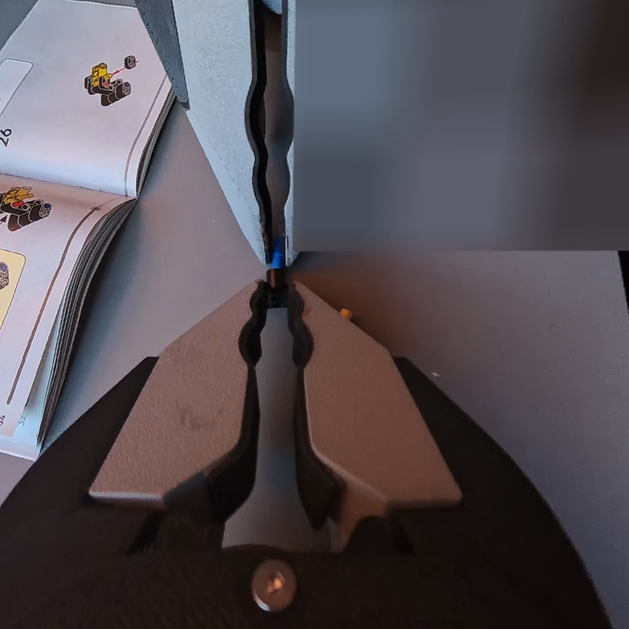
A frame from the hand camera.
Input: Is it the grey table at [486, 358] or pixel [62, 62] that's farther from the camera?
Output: pixel [62, 62]
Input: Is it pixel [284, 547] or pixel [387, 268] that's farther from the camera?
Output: pixel [387, 268]
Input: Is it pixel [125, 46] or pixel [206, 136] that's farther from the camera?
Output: pixel [125, 46]
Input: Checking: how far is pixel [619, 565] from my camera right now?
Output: approx. 13.8 centimeters
